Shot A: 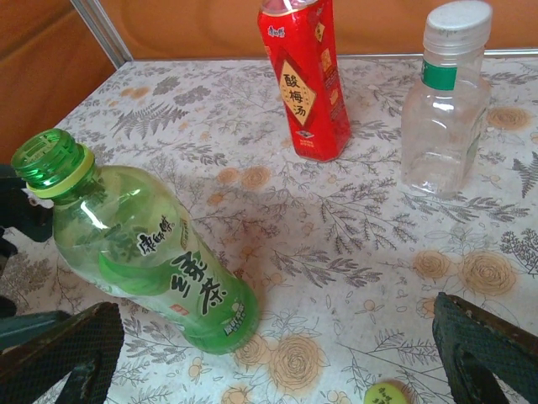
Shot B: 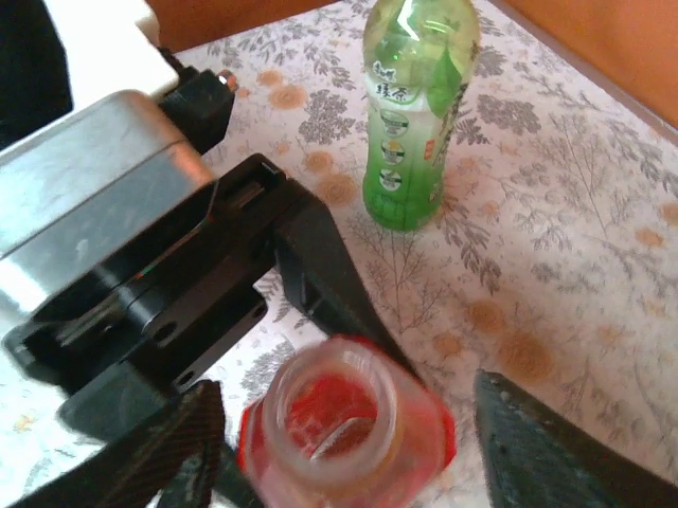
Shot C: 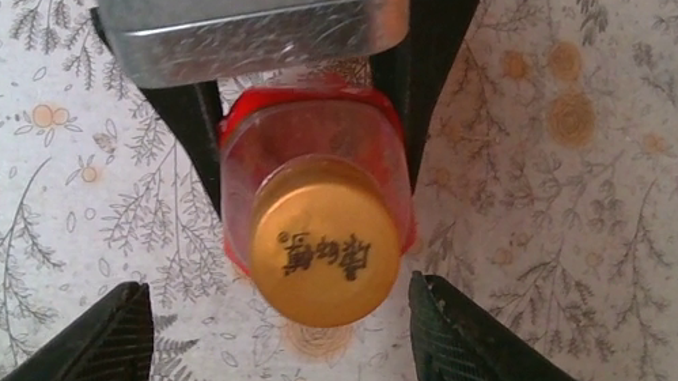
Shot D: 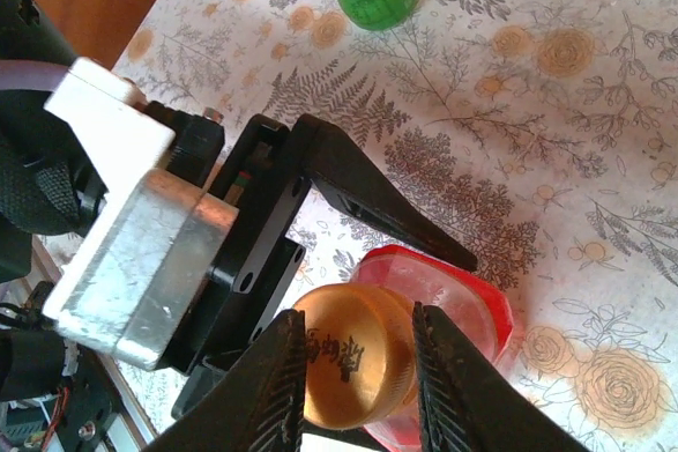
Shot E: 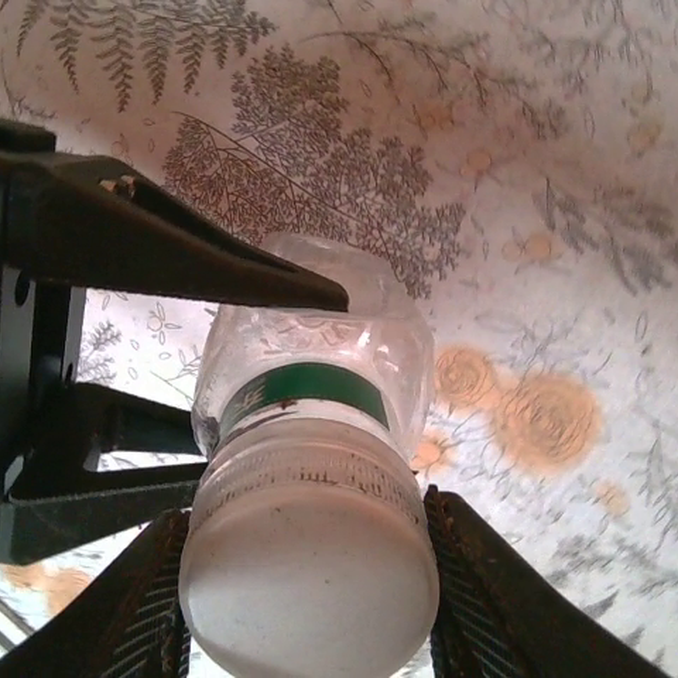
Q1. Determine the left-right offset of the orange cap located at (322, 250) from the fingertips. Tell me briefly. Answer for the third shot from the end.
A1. It's 0.7 centimeters right.

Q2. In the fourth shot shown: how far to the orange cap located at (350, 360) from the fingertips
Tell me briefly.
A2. That's about 0.7 centimeters.

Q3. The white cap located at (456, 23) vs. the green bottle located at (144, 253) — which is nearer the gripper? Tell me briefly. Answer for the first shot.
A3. The green bottle is the closer one.

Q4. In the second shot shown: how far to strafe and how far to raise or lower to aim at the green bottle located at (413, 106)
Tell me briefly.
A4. It needs 4.0 centimeters right and 4.2 centimeters up.

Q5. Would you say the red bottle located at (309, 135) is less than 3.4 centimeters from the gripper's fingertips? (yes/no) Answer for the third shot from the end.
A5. No

